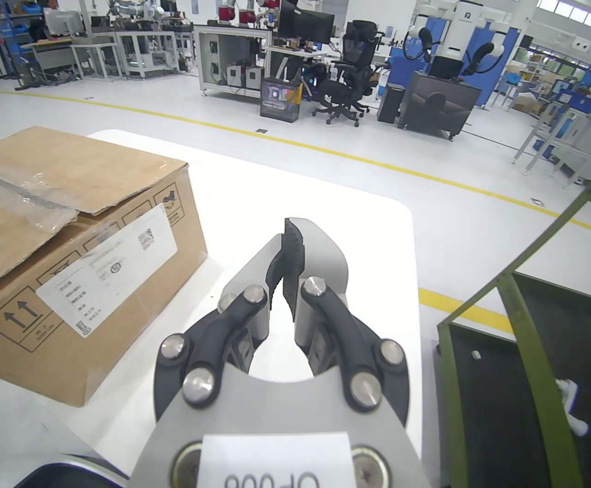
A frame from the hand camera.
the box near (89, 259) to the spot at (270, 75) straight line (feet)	11.6
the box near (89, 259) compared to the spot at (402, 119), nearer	box near (89, 259)
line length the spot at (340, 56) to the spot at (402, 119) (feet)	4.2
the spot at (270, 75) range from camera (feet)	9.6
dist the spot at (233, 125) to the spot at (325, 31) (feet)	6.4
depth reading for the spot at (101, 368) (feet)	0.7
